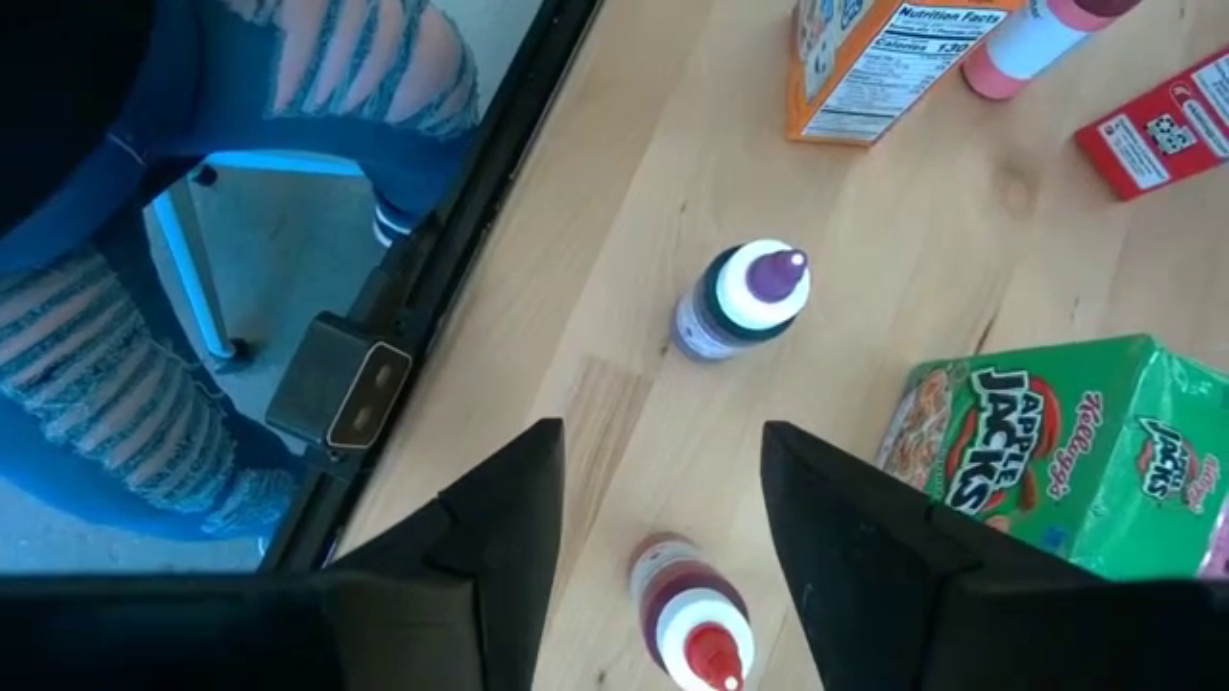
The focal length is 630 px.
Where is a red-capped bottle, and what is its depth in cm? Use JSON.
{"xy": [688, 603], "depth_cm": 18.6}
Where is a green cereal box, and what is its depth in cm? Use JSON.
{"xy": [1064, 438], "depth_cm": 18.8}
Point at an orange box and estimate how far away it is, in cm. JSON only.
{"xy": [876, 47], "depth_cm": 22.5}
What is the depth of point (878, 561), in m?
0.07
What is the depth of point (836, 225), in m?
0.30
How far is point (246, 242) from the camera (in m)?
1.08
